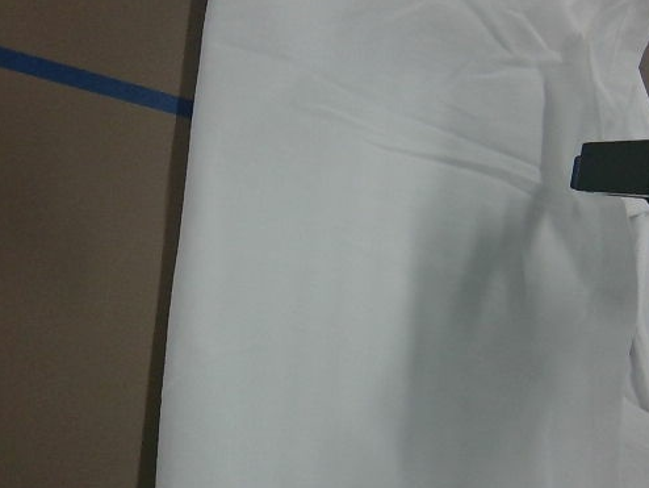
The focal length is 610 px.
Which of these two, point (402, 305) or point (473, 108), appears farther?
point (473, 108)

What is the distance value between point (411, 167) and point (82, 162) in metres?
0.188

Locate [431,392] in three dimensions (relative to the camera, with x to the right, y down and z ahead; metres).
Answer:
(0.062, 0.086, 0.356)

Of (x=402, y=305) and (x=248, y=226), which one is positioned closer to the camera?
(x=248, y=226)

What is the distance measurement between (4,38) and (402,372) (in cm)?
26.8

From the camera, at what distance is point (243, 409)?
0.304m

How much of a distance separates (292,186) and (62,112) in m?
0.122

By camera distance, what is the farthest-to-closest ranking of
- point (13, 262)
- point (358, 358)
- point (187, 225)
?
point (358, 358)
point (187, 225)
point (13, 262)

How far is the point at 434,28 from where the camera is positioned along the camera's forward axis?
1.295 ft

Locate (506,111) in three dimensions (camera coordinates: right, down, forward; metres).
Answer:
(0.119, -0.087, 0.411)

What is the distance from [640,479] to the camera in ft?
1.381

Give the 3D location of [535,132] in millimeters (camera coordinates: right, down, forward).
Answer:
(141, -75, 419)

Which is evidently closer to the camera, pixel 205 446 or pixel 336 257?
pixel 205 446

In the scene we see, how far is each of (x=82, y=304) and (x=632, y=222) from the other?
378mm

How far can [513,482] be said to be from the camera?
1.219 ft

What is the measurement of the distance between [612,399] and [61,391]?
1.135 feet

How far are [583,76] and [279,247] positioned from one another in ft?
0.881

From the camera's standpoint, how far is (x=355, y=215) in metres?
0.350

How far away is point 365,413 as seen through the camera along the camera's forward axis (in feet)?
1.098

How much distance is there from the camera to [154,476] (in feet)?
0.940

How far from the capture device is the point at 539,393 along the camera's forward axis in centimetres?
39.0

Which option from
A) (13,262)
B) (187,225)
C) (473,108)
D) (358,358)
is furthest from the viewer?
(473,108)

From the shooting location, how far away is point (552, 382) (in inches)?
15.60
